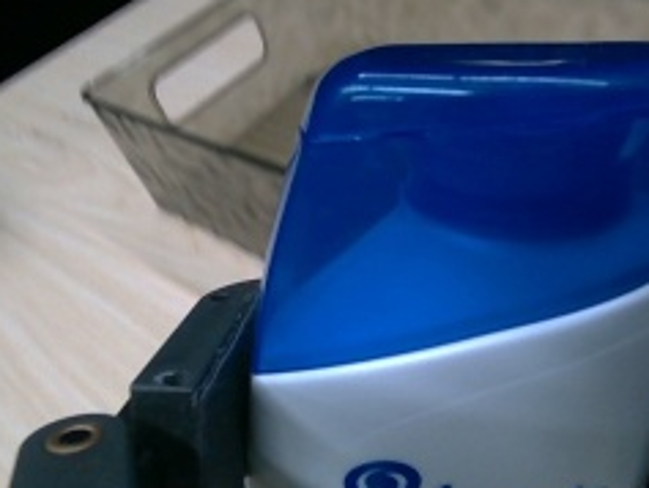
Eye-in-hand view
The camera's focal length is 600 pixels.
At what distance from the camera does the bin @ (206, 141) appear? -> About 249 millimetres
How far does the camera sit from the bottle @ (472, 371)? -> About 66 millimetres
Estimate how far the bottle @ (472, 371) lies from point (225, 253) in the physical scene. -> About 260 millimetres
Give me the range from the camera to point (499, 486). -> About 70 millimetres
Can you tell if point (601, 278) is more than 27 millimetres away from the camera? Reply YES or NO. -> YES
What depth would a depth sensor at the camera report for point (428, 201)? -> About 65 millimetres
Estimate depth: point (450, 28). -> About 326 millimetres
